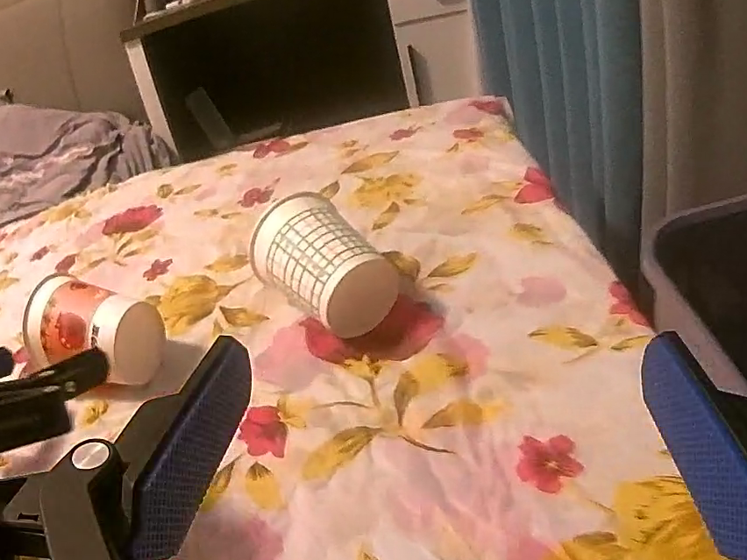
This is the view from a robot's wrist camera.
Query: Longest visible extent of the white grid-patterned paper cup?
Result: 9.6 centimetres
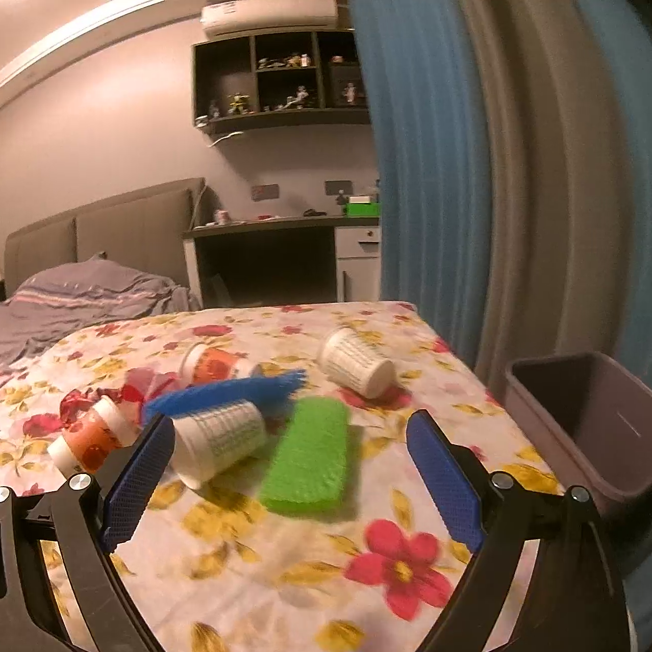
Query: Longest visible extent of the white cup near [346, 360]?
Result: 9.5 centimetres
